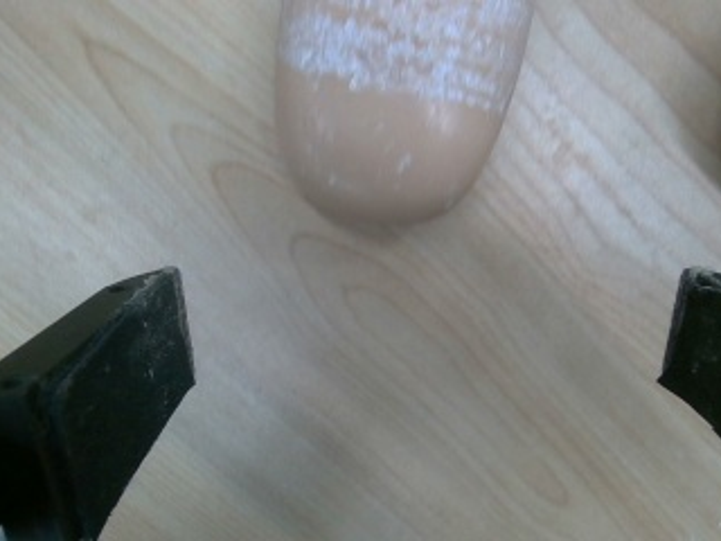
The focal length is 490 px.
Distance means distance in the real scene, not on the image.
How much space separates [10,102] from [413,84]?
11.7 cm

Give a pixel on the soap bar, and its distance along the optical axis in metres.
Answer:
(402,102), 0.104 metres

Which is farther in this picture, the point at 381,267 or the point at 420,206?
the point at 381,267

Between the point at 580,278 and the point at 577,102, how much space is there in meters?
0.050

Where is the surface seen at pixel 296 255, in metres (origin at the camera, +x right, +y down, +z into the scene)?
(-0.019, -0.004, 0.148)

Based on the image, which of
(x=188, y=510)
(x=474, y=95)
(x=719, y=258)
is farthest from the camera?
(x=188, y=510)

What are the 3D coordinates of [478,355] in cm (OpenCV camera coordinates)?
(3.7, 2.6, 15.0)

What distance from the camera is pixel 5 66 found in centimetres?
14.2

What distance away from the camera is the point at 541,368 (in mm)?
149

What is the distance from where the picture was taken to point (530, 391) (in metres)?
0.151

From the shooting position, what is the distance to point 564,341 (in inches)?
5.75

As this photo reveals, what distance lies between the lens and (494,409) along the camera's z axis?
153 millimetres

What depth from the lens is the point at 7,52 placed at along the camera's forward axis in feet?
0.464

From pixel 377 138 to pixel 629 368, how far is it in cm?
10.7

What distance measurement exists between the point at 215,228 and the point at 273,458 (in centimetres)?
7.7

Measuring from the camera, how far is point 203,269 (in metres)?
0.151

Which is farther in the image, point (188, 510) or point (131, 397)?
point (188, 510)

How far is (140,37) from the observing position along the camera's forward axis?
5.38 inches
